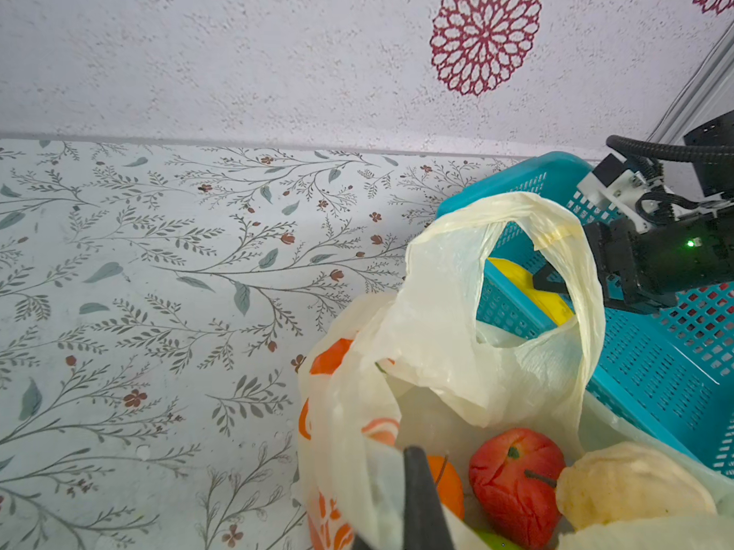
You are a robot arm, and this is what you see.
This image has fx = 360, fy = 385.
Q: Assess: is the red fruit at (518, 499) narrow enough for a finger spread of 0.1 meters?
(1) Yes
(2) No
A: (1)
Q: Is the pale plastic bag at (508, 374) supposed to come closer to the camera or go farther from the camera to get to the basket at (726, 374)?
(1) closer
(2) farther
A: (2)
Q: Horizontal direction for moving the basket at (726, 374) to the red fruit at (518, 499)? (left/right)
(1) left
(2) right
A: (1)
